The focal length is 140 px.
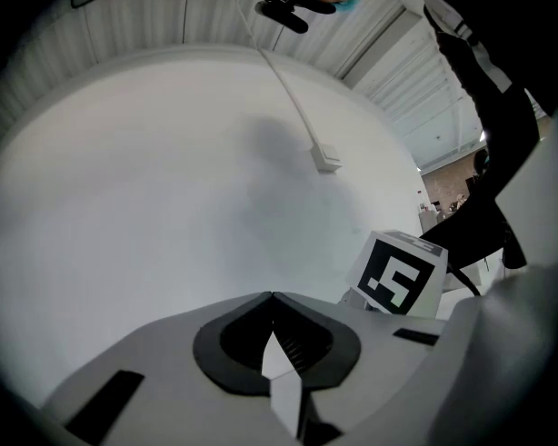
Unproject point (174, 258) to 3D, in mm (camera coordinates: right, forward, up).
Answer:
(-214, 233, -73)

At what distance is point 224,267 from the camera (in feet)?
0.889

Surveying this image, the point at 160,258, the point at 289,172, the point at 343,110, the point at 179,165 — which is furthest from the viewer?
the point at 343,110

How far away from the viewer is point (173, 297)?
0.214 meters

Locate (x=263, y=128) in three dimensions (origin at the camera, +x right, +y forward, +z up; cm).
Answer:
(-5.0, 39.7, 31.1)

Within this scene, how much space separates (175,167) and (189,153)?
0.051 metres

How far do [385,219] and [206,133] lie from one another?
0.779 m

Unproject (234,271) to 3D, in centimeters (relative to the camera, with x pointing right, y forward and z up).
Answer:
(-9.6, 27.6, -10.4)

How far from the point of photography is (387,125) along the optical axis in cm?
106.4

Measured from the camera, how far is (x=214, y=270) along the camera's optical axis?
0.262 meters

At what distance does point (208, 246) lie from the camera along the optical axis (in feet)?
0.877

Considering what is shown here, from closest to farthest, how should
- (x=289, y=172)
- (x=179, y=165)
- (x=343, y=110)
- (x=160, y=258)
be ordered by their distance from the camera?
(x=160, y=258) → (x=179, y=165) → (x=289, y=172) → (x=343, y=110)

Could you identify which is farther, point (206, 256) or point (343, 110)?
point (343, 110)

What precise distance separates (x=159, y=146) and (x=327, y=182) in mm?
516

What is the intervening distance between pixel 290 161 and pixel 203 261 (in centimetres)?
36.6

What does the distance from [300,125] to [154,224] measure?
57.6 cm

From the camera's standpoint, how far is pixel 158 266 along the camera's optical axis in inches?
8.52

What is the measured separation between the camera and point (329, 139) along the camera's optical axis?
0.524 m

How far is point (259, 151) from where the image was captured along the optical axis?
0.370m

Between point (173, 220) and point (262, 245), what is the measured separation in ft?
0.677

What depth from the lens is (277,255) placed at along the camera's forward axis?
322 millimetres

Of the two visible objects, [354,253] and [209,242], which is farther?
[354,253]

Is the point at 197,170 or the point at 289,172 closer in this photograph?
the point at 197,170
